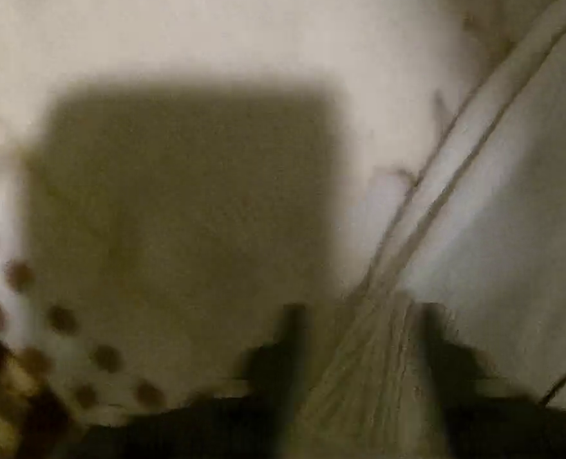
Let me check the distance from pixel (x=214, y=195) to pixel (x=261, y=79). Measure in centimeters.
5.9 cm

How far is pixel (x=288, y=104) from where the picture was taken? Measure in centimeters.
18.1 cm

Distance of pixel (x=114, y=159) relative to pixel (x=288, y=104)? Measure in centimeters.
8.5 cm

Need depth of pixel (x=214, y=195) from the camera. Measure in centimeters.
17.2 cm

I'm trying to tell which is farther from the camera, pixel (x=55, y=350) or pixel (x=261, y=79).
Pixel (x=261, y=79)

